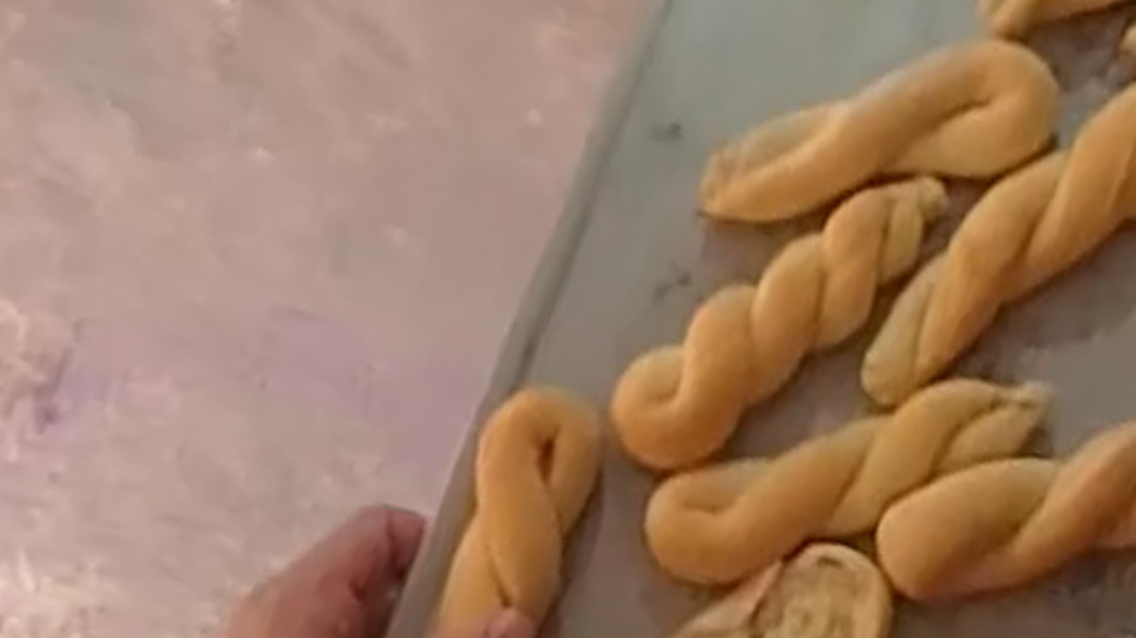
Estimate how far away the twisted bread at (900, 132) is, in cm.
55.9
